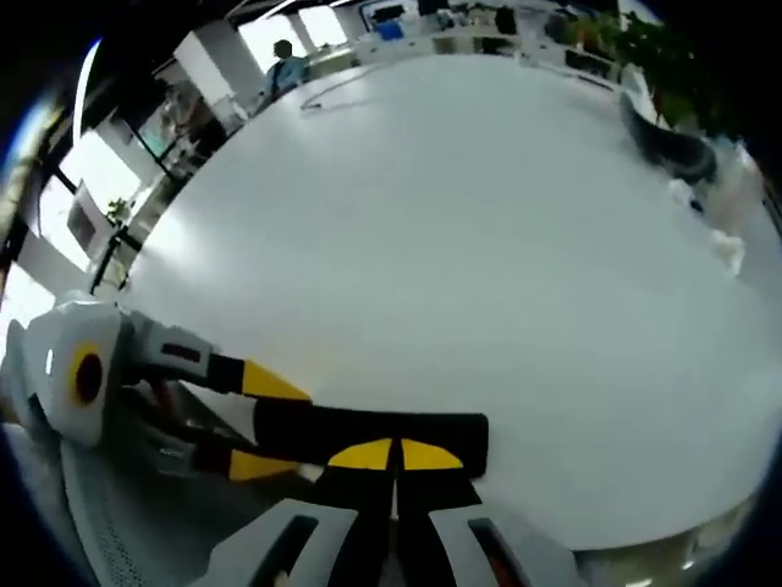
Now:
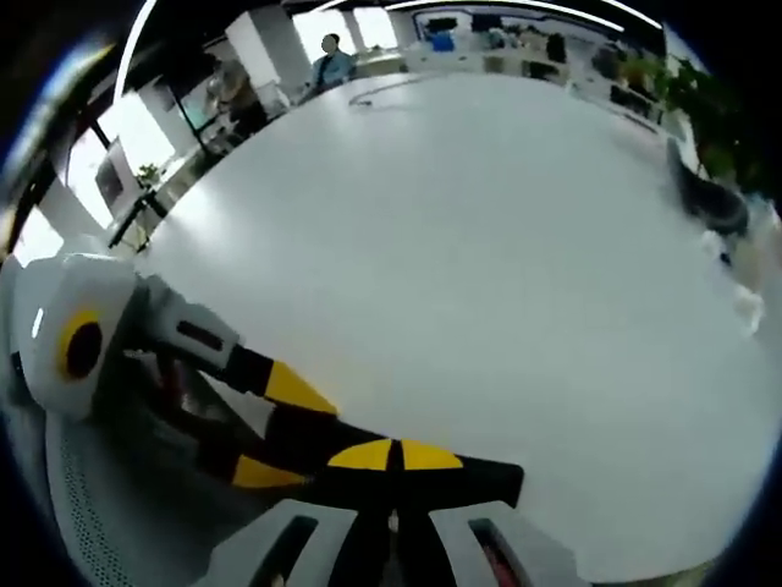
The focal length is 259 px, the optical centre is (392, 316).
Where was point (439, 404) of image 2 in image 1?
[405, 377]
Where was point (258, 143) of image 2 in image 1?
[220, 160]
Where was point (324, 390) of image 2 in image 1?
[301, 381]
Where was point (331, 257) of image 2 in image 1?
[295, 258]
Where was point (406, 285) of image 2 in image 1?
[363, 272]
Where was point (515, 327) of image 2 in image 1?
[470, 293]
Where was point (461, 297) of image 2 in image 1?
[415, 274]
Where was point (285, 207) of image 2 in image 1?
[249, 218]
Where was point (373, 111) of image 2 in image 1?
[326, 112]
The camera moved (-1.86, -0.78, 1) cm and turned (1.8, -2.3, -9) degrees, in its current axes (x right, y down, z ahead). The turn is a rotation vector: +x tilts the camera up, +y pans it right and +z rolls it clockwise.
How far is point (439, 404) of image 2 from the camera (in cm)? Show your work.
Same point in image 1: (405, 377)
Lens distortion: small
With the camera's turn undone = (405, 377) rotated by (-1.8, 2.3, 9) degrees = (405, 388)
Shift in x = 405 - 439 = -34 px
Pixels from centre = 405 - 392 = 13 px
Depth = (focal length · move right - pixels from centre · move ahead) / shift = (259 · (-1.86) - 13 · 1) / (-34) = (-481.74 - 13) / (-34) = -494.74 / (-34) = 14.6 cm
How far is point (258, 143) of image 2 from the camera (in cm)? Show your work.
Same point in image 1: (220, 160)
Lens distortion: too large to triangulate
Estimated depth ≈ 54.1 cm
